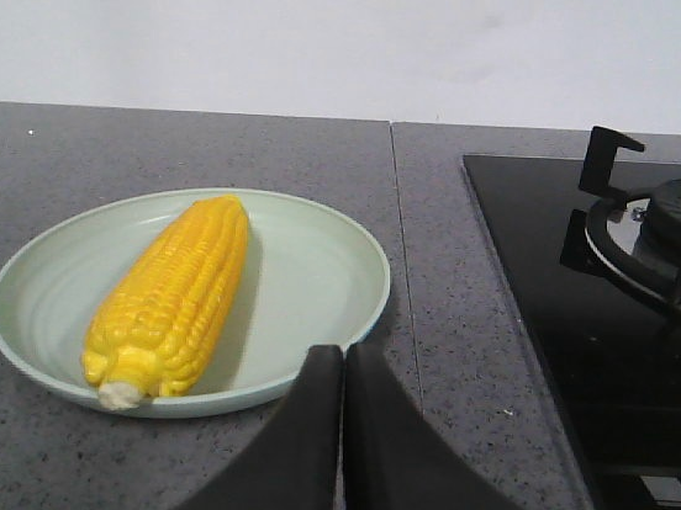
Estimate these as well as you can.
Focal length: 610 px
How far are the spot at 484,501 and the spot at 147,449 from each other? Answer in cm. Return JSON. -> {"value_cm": 21}
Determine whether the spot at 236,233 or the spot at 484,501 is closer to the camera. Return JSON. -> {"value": "spot at 484,501"}
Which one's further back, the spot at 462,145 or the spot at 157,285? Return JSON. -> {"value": "spot at 462,145"}
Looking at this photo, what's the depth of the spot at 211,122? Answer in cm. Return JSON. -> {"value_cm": 58}
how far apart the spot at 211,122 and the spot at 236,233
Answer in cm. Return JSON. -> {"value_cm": 27}
